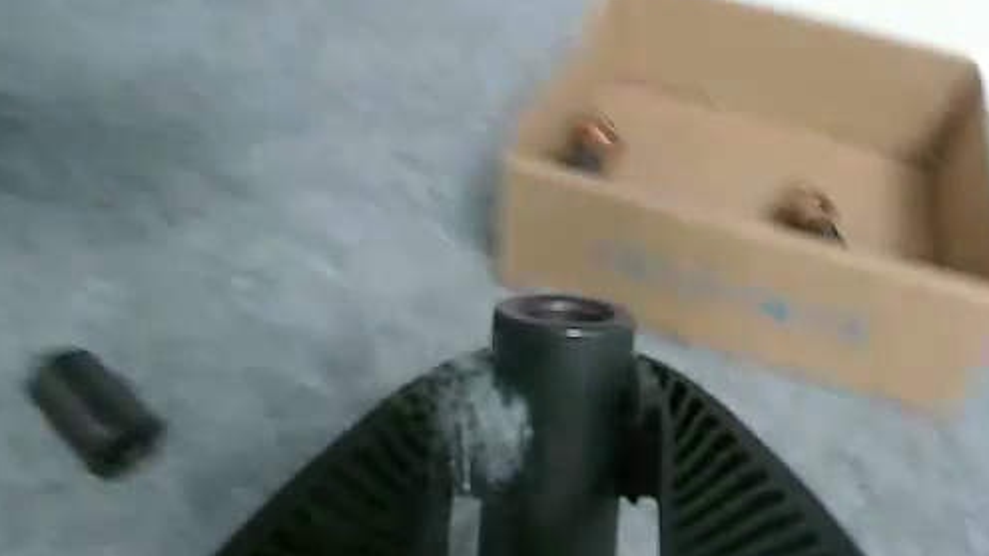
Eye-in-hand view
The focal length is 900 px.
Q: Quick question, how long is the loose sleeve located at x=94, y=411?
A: 0.037 metres.
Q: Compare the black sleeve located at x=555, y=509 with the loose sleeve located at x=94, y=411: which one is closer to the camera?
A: The black sleeve.
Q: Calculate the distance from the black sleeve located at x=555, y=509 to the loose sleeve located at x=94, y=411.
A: 0.154 metres.
